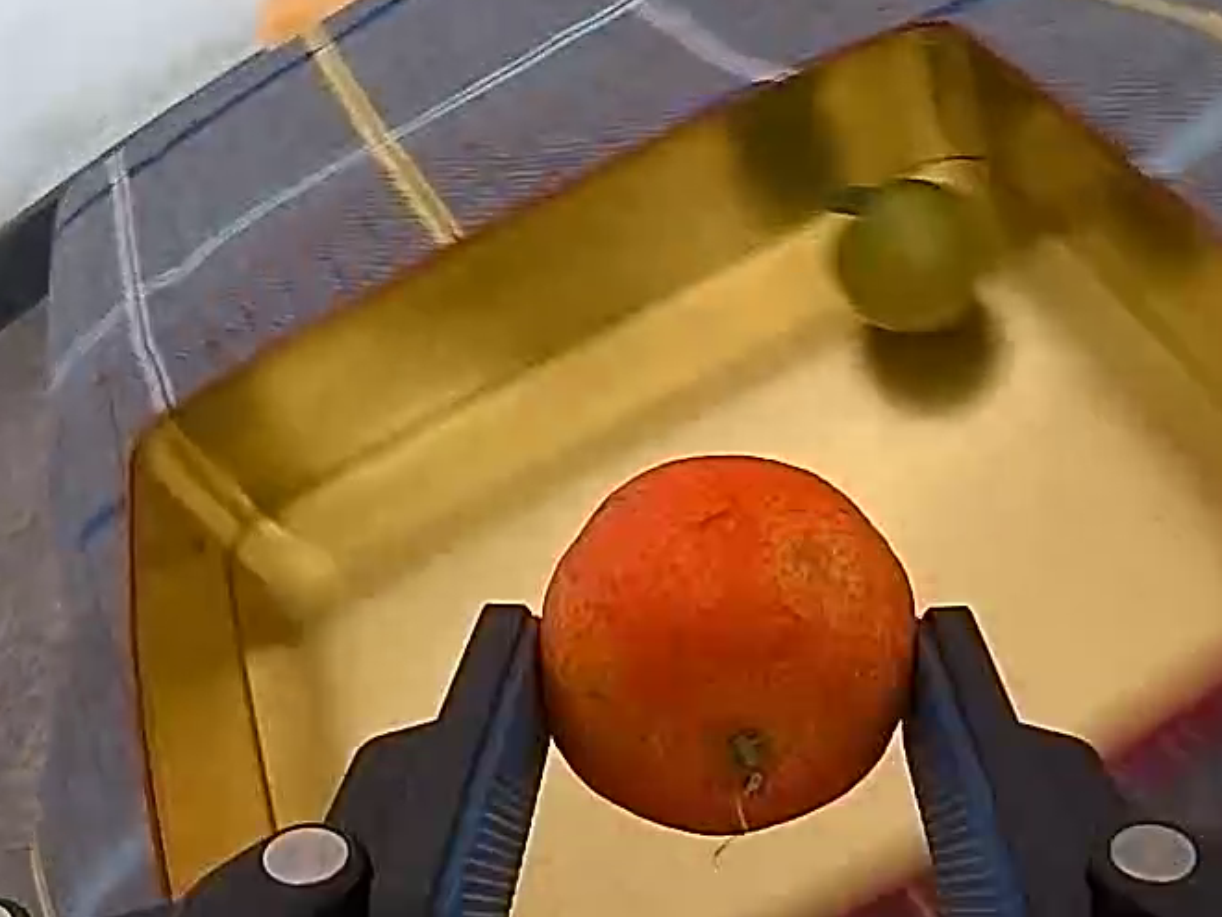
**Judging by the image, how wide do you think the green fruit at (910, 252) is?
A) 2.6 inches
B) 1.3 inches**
B)

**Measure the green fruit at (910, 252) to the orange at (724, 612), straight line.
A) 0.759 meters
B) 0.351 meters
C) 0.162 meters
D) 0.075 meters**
C)

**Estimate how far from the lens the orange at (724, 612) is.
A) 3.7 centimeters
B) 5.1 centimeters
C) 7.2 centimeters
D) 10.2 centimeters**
D)

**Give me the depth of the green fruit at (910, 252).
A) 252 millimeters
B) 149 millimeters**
A)

